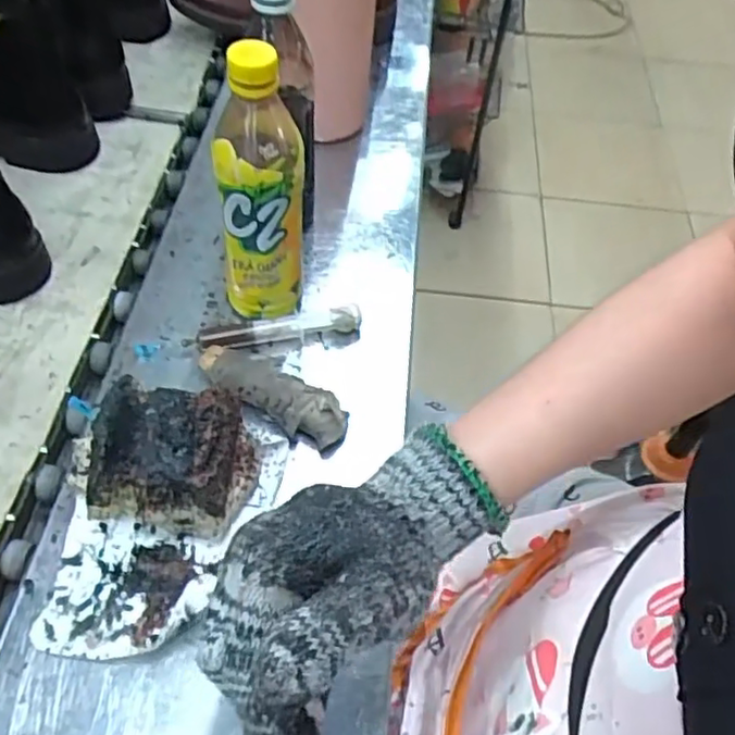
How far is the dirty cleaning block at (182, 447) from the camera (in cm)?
43.3
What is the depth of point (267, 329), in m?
0.529
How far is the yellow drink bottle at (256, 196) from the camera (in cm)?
49.0
